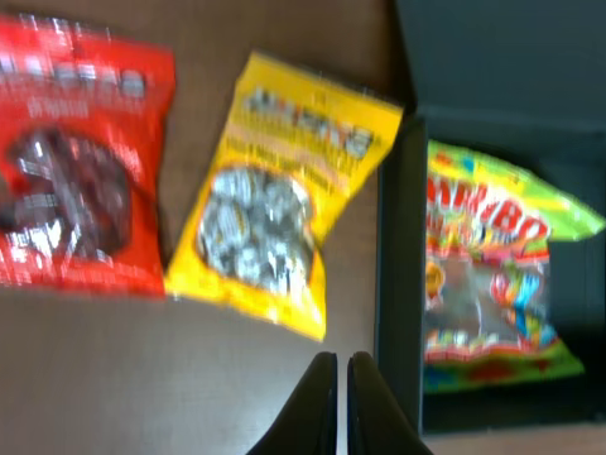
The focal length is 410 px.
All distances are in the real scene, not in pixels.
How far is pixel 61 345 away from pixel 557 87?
14.02 inches

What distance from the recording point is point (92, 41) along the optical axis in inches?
10.31

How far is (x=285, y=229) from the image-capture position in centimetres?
25.7

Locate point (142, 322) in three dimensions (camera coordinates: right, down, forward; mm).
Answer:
(-106, 63, 283)

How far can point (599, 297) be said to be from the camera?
31.0 cm

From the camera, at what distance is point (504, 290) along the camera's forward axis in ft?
0.925

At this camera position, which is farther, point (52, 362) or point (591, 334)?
point (591, 334)

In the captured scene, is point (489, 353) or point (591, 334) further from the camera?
point (591, 334)

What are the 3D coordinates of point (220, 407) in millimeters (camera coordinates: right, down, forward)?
(-56, 123, 286)

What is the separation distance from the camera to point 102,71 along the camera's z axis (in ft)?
0.857

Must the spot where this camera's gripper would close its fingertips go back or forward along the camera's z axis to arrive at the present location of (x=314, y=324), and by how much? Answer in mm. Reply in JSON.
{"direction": "forward", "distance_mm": 166}

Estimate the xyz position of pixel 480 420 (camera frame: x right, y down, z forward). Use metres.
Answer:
(0.103, 0.111, 0.227)

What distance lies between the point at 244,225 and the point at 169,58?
0.127m

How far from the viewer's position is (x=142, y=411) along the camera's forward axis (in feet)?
0.923

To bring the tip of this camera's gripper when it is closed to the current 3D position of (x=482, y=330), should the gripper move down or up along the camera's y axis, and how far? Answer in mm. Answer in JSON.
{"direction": "down", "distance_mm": 33}

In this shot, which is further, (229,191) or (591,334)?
(591,334)

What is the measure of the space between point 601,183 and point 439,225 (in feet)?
0.530

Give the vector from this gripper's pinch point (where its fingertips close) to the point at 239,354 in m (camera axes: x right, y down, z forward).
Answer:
(-0.051, 0.054, 0.193)

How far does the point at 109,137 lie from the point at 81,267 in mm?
77

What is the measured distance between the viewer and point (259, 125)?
0.857ft

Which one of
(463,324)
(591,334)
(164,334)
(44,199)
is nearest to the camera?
(44,199)

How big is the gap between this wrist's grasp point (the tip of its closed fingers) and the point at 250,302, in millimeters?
173

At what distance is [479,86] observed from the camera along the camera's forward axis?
23.3cm

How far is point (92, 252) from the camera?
24.4cm

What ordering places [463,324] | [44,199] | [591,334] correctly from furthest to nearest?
[591,334] > [463,324] > [44,199]

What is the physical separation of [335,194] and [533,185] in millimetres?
129

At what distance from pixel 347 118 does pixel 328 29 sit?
0.275 feet
